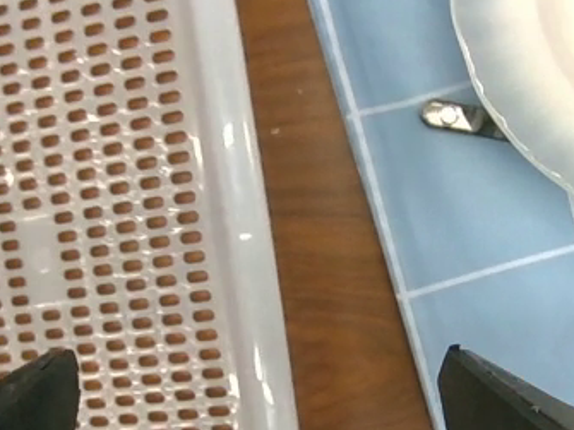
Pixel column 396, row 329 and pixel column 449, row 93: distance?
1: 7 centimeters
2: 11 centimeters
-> 2: 11 centimeters
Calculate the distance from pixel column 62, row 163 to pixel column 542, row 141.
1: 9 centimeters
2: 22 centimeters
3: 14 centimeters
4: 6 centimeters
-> 2: 22 centimeters
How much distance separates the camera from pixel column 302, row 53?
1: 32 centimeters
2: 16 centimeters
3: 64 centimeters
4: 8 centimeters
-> 1: 32 centimeters
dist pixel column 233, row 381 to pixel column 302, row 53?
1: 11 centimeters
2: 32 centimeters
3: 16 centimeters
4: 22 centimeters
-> 3: 16 centimeters
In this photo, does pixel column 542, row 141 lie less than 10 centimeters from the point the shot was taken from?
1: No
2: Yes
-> 1: No
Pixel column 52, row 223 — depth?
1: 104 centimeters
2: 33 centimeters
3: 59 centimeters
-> 2: 33 centimeters
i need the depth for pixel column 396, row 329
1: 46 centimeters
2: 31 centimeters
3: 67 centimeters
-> 2: 31 centimeters
